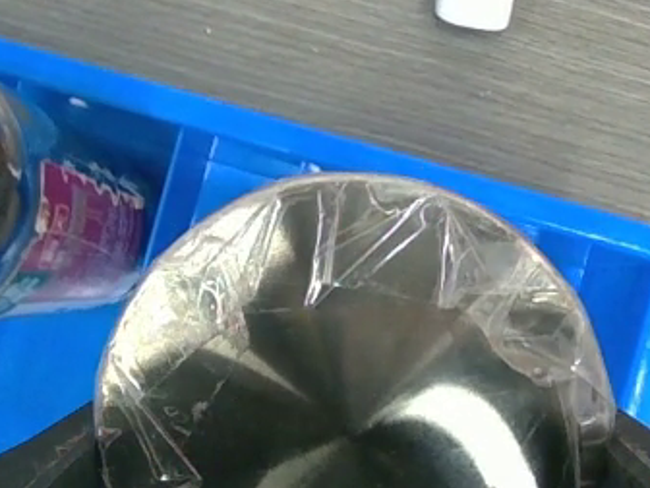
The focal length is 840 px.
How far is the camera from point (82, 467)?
109 millimetres

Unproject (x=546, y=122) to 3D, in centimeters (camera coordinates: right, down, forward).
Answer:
(9.3, -5.0, 35.1)

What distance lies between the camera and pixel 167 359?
4.34 inches

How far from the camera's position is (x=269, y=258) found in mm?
110

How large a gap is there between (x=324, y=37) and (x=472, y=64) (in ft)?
0.206

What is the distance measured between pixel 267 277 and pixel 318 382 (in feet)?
0.050

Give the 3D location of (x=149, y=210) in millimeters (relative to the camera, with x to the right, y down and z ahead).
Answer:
(-61, -11, 298)

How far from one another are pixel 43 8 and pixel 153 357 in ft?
0.927

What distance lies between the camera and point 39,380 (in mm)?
342

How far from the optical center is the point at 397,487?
0.346 ft

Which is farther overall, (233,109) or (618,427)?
(233,109)

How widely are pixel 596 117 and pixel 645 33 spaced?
0.135 feet

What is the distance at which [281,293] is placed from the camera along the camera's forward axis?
0.109 m

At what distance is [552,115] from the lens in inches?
13.81

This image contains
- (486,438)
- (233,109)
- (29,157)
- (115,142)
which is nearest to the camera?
(486,438)

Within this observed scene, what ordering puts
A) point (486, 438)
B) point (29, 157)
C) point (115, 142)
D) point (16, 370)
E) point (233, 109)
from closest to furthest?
1. point (486, 438)
2. point (29, 157)
3. point (233, 109)
4. point (115, 142)
5. point (16, 370)

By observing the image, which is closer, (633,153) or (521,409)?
(521,409)

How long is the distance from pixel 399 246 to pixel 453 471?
0.098 ft

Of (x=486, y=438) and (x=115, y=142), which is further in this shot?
(x=115, y=142)

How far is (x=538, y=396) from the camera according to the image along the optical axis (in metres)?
0.107

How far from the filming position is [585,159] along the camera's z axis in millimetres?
350

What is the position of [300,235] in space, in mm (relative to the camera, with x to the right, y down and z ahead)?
(-3, -1, 111)
